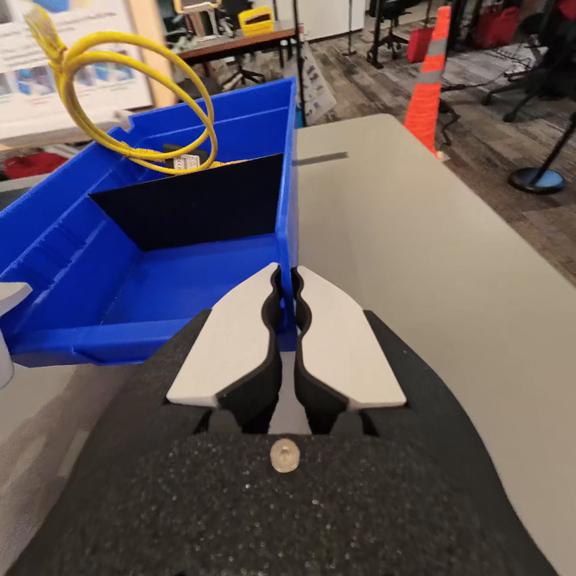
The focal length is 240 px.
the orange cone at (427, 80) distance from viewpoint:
137.1 centimeters
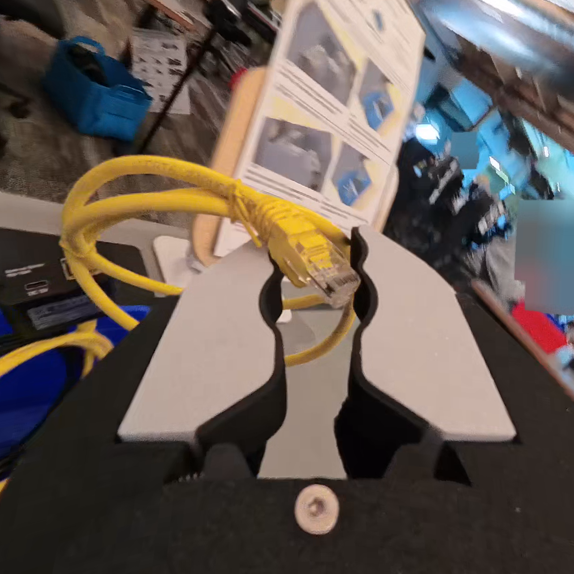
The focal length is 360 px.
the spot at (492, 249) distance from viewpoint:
215.3 centimeters
